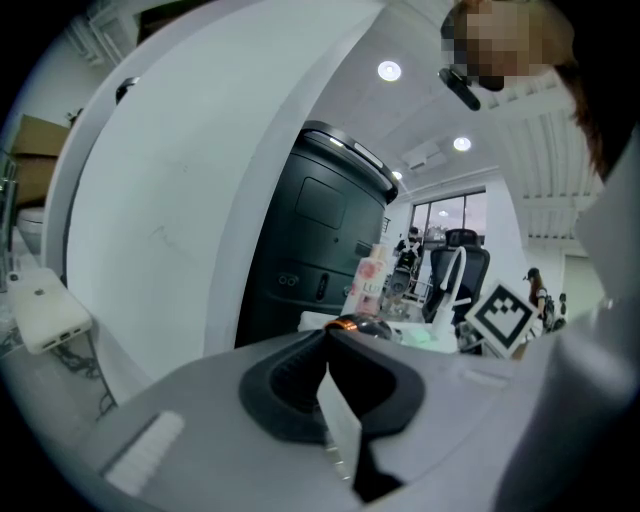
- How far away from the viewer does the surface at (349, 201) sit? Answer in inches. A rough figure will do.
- Around 19 in.
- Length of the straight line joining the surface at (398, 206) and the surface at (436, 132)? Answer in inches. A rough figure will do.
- I get 147 in.
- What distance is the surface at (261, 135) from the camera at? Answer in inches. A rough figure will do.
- Around 4 in.
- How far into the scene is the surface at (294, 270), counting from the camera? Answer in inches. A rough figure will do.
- Somewhere near 17 in.
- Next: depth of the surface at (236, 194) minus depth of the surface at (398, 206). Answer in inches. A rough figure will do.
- I'd say -256 in.
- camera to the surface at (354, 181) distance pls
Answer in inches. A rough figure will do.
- The depth is 20 in.
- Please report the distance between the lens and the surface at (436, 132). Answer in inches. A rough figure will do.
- Maybe 124 in.
